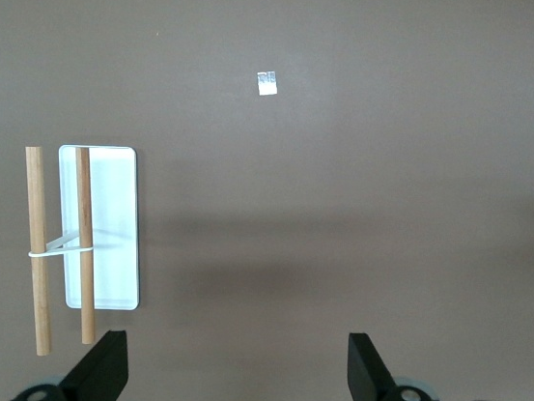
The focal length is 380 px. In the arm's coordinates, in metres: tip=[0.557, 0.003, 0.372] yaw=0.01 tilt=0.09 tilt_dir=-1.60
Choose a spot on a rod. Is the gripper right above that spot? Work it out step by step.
Rod: at (33, 153)
Going straight down, the gripper lands at: (256, 196)
Error right in the image: about -0.234 m
Error up in the image: about 0.073 m
Image right, in the arm's axes = (cos(yaw), sin(yaw)) = (cos(0.01), sin(0.01)) = (1.000, 0.010)
Image up, in the arm's axes = (-sin(yaw), cos(yaw)) = (-0.010, 1.000)
Move = error right * image right + error up * image up = -0.234 * (1.000, 0.010) + 0.073 * (-0.010, 1.000) = (-0.235, 0.071) m
New position = tip + move = (0.557, 0.003) + (-0.235, 0.071) = (0.322, 0.074) m
Length of the move = sqrt((-0.235)^2 + 0.071^2) = 0.245 m
Lined up (within 0.02 m)? 0.245 >= 0.02, so no
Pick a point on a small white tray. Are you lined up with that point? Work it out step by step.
Small white tray: at (112, 164)
Going straight down, the gripper lands at: (256, 196)
Error right in the image: about -0.202 m
Error up in the image: about 0.049 m
Image right, in the arm's axes = (cos(yaw), sin(yaw)) = (cos(0.01), sin(0.01)) = (1.000, 0.010)
Image up, in the arm's axes = (-sin(yaw), cos(yaw)) = (-0.010, 1.000)
Move = error right * image right + error up * image up = -0.202 * (1.000, 0.010) + 0.049 * (-0.010, 1.000) = (-0.202, 0.047) m
New position = tip + move = (0.557, 0.003) + (-0.202, 0.047) = (0.355, 0.050) m
Length of the move = sqrt((-0.202)^2 + 0.047^2) = 0.207 m
Lined up (within 0.02 m)? 0.207 >= 0.02, so no
